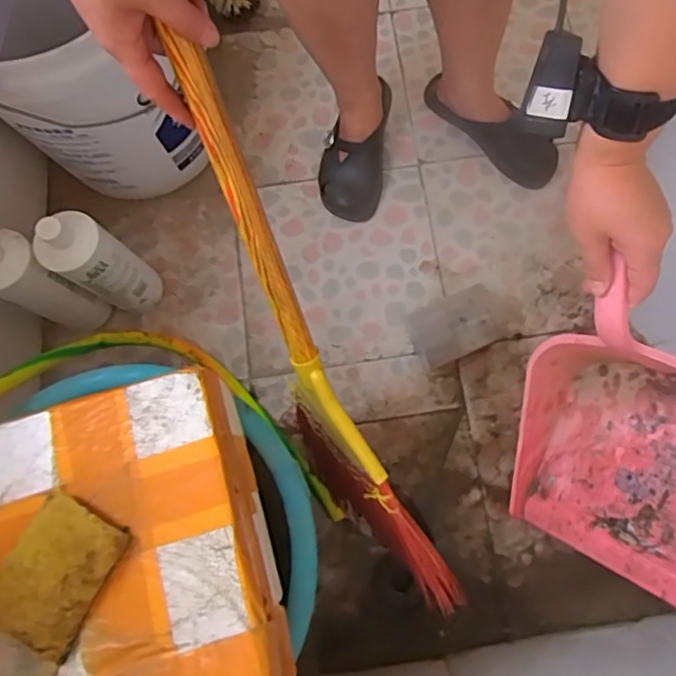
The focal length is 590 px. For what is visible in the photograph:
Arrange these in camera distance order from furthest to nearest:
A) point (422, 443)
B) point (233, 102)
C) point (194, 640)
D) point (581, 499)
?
point (233, 102)
point (422, 443)
point (581, 499)
point (194, 640)

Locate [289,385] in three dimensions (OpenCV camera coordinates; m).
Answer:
(-0.068, 0.063, 0.887)

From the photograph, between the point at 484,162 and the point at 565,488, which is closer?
the point at 565,488

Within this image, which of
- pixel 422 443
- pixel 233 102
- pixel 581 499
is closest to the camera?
pixel 581 499

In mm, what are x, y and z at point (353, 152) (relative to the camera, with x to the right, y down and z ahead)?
(25, -294, 896)

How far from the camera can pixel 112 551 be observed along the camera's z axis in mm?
438

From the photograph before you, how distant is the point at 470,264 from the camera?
891 mm

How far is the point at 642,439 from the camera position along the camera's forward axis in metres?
0.59

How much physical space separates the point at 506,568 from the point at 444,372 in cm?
26.8

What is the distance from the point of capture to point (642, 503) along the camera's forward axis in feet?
1.92

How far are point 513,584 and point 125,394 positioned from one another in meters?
0.59

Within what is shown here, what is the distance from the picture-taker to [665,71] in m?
0.33

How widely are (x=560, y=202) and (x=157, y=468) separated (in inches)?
28.91

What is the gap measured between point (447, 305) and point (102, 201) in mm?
577

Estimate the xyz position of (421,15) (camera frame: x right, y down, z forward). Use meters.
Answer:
(0.147, -0.571, 0.970)

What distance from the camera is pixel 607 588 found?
2.604 feet

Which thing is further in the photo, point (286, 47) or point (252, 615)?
point (286, 47)

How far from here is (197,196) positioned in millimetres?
932

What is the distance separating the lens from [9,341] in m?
0.87

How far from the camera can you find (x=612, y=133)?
1.247 ft

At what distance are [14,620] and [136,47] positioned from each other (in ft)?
1.26

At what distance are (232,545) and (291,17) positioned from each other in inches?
22.23
